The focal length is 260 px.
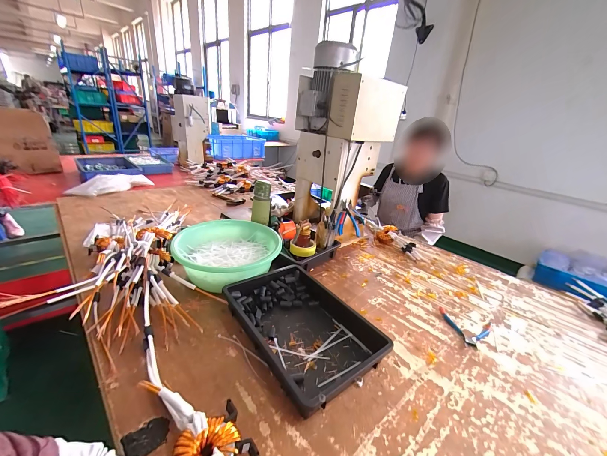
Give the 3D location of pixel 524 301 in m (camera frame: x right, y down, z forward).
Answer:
(0.728, 0.243, 0.853)

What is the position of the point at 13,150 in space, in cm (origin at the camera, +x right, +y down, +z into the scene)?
(-161.3, -43.2, 144.1)

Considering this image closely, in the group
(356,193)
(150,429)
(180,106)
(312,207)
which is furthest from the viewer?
(180,106)

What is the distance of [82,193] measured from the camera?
4.058ft

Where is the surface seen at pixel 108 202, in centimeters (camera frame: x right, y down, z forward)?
(-92.7, -12.3, 122.9)

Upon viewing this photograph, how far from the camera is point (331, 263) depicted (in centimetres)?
95.8

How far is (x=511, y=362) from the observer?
2.023 feet

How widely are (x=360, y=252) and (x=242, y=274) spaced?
0.555m

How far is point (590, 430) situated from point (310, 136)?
1046mm

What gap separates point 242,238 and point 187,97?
4.537ft

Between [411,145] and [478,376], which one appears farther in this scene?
[411,145]

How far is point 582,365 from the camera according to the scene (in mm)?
623

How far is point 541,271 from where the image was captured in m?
2.059

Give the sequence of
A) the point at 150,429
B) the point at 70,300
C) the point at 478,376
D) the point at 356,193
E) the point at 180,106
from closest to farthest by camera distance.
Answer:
the point at 150,429
the point at 478,376
the point at 356,193
the point at 70,300
the point at 180,106

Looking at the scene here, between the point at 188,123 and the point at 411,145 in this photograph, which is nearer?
the point at 411,145

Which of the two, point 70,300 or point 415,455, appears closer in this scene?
point 415,455

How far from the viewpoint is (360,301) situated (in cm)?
77.5

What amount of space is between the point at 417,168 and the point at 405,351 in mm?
1054

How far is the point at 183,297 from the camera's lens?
0.678 metres

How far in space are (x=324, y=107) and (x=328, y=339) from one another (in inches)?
31.03

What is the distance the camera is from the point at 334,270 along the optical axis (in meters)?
0.918

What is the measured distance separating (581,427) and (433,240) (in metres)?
0.956

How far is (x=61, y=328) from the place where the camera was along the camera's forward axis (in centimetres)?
139.6
